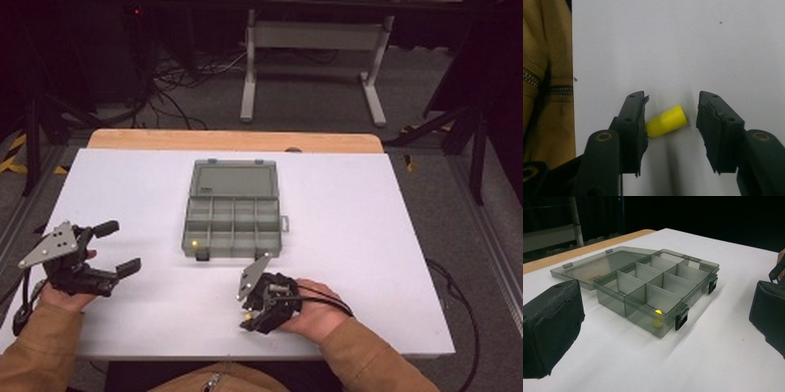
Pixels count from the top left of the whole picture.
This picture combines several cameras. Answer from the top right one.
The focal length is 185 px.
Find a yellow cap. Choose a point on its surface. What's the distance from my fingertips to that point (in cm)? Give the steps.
Where the fingertips would meet: pixel (671, 104), depth ≈ 11.2 cm
Yellow cap: pixel (666, 120), depth ≈ 10.7 cm
Ahead = object depth - fingertip depth = 10.7 - 11.2 = -0.5 cm
Right of the fingertips ≈ -0.3 cm
Down from the fingertips ≈ 0.9 cm
Straight-line distance = √(ahead² + right² + down²) = √((-0.5)² + (-0.3)² + 0.9²) = 1.1 cm
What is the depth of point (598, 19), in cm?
12.7
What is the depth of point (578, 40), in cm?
12.5
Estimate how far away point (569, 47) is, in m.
0.171
